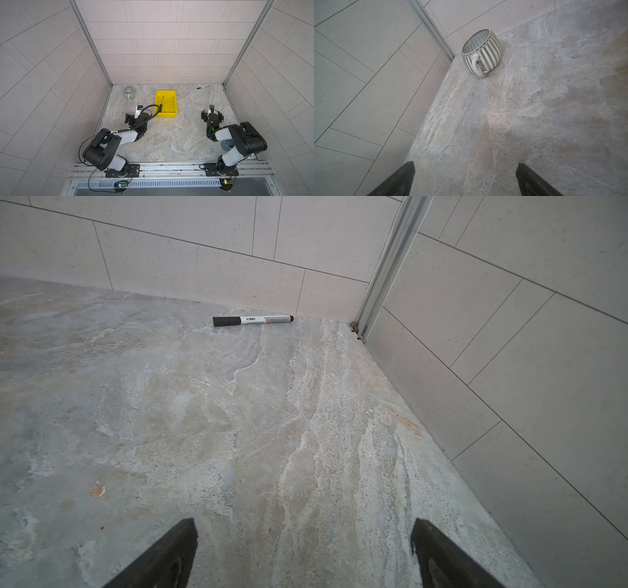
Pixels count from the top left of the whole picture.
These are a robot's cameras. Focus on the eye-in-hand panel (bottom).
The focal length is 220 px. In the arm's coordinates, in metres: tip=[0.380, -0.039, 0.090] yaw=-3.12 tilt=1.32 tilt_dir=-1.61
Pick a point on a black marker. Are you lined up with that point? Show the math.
Black marker: pixel (252, 320)
Going straight down, the gripper lands at: (275, 579)
Gap right in the picture ≈ -0.071 m
Gap up in the picture ≈ 0.329 m
Picture right, in the arm's axes = (cos(yaw), sin(yaw)) = (cos(-3.12), sin(-3.12)) = (-1.000, -0.022)
Picture up, in the arm's axes = (-sin(yaw), cos(yaw)) = (0.022, -1.000)
Move = gap right × picture right + gap up × picture up = -0.071 × (-1.000, -0.022) + 0.329 × (0.022, -1.000) = (0.078, -0.327) m
New position = tip + move = (0.380, -0.039) + (0.078, -0.327) = (0.458, -0.366) m
Length of the move = √(0.078² + (-0.327)²) = 0.336 m
Lined up (within 0.02 m)? 0.336 ≥ 0.02, so no
